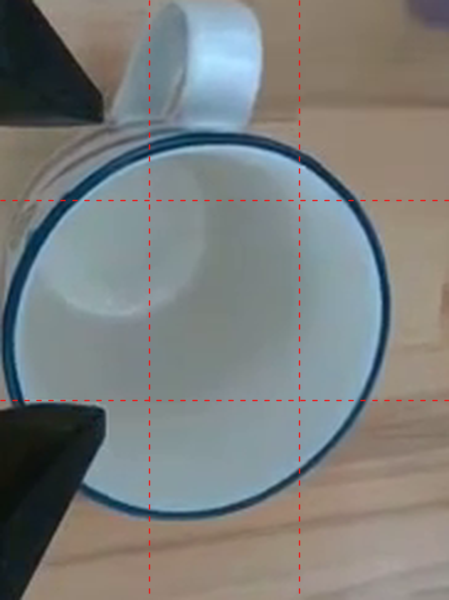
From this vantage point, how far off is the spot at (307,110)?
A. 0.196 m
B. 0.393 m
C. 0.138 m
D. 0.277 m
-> D
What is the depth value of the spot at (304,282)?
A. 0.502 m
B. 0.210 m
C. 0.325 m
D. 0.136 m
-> B
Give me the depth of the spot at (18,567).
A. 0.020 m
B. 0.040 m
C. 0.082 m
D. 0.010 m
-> C
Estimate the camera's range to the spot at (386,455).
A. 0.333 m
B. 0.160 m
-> A
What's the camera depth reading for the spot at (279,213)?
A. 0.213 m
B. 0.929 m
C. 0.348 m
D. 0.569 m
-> A
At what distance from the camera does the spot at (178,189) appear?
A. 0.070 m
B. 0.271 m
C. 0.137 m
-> B
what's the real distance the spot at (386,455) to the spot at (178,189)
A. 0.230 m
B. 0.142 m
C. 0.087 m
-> B
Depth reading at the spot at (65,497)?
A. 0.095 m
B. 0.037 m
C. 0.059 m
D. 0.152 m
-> A
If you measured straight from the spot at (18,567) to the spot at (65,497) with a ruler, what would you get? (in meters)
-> 0.013 m
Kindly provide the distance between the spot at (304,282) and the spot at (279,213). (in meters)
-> 0.020 m
